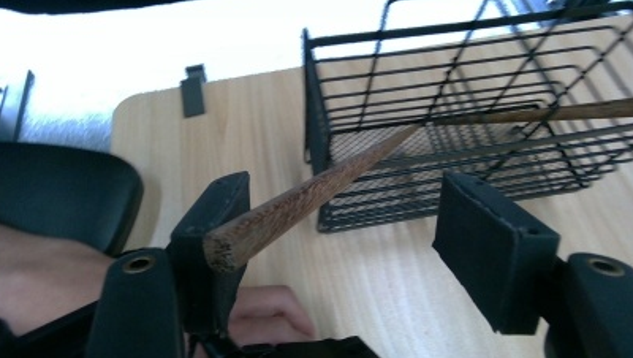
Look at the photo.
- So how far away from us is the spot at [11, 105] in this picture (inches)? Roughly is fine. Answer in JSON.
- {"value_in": 44}
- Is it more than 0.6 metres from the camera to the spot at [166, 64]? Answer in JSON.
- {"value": true}
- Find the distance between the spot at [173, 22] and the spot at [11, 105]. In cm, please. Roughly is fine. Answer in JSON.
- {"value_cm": 59}
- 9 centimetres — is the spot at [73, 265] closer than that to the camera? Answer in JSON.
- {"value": false}
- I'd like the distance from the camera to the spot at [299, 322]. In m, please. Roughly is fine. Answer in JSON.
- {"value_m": 0.21}
